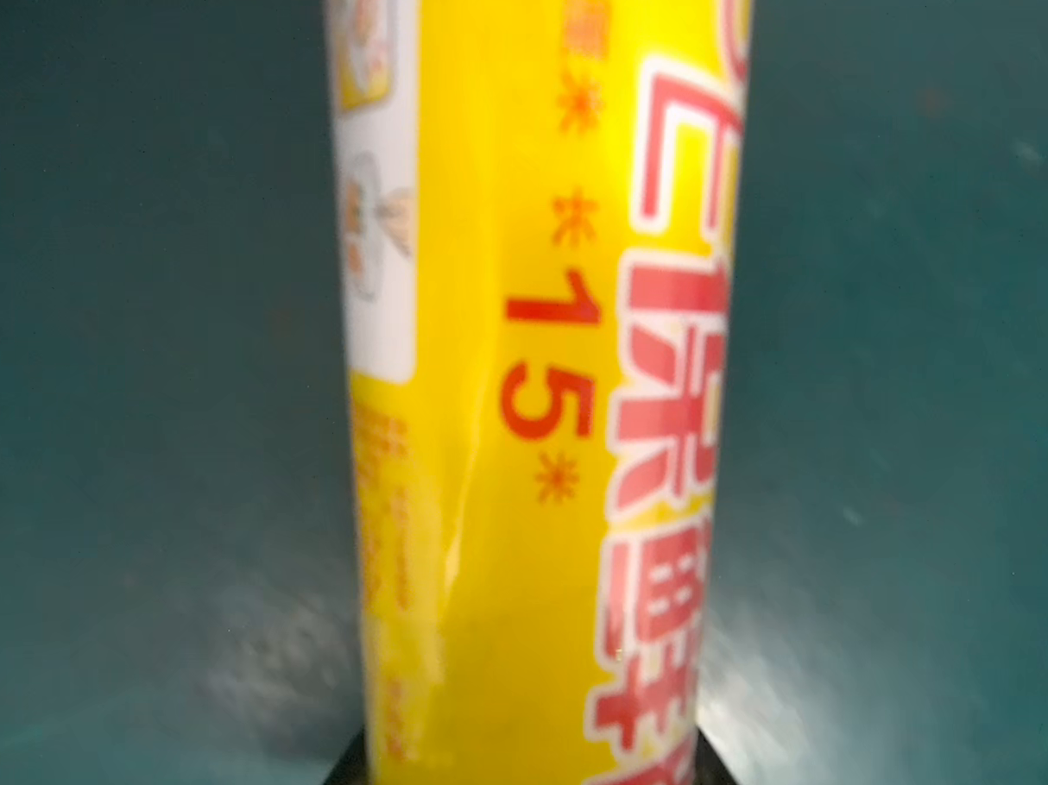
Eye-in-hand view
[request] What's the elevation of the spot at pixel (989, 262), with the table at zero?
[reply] 0.0 cm
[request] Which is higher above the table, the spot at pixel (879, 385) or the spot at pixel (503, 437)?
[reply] the spot at pixel (503, 437)
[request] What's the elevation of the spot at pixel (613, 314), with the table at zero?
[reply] 3.5 cm
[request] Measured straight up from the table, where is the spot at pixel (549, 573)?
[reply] 3.8 cm
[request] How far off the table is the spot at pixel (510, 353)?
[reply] 3.6 cm
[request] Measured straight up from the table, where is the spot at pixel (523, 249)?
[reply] 3.5 cm
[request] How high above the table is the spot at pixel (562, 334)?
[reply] 3.6 cm
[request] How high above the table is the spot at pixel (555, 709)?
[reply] 3.9 cm
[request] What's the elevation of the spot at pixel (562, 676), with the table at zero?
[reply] 3.8 cm
